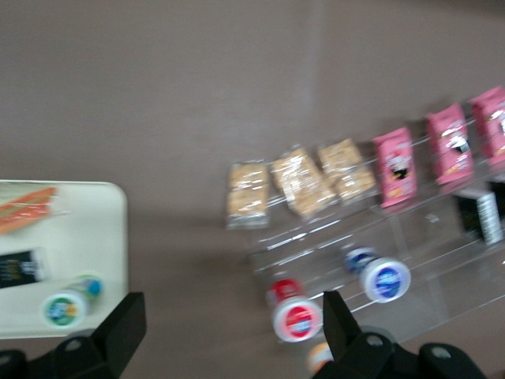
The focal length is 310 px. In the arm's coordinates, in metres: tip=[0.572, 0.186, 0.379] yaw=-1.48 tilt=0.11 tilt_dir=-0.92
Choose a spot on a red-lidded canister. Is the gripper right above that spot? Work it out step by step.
Red-lidded canister: pixel (297, 319)
Spot straight below the gripper: (232, 207)
Error right in the image ≈ 0.080 m
Error up in the image ≈ -0.130 m
Image right, in the arm's axes = (cos(yaw), sin(yaw)) = (cos(-1.48), sin(-1.48)) = (0.091, -0.996)
Image up, in the arm's axes = (-sin(yaw), cos(yaw)) = (0.996, 0.091)
Move = error right × image right + error up × image up = 0.080 × (0.091, -0.996) + (-0.130) × (0.996, 0.091) = (-0.122, -0.092) m
Target = tip + move = (0.572, 0.186) + (-0.122, -0.092) = (0.450, 0.094) m
Distance to move = √((-0.122)² + (-0.092)²) = 0.153 m
Lined up (within 0.02 m)? 0.153 ≥ 0.02, so no
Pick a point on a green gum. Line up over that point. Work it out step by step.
Green gum: pixel (67, 308)
Spot straight below the gripper: (232, 207)
Error right in the image ≈ -0.244 m
Error up in the image ≈ -0.135 m
Image right, in the arm's axes = (cos(yaw), sin(yaw)) = (cos(-1.48), sin(-1.48)) = (0.091, -0.996)
Image up, in the arm's axes = (-sin(yaw), cos(yaw)) = (0.996, 0.091)
Move = error right × image right + error up × image up = -0.244 × (0.091, -0.996) + (-0.135) × (0.996, 0.091) = (-0.157, 0.231) m
Target = tip + move = (0.572, 0.186) + (-0.157, 0.231) = (0.415, 0.417) m
Distance to move = √((-0.157)² + 0.231²) = 0.279 m
Lined up before the move (within 0.02 m)? 0.279 ≥ 0.02, so no
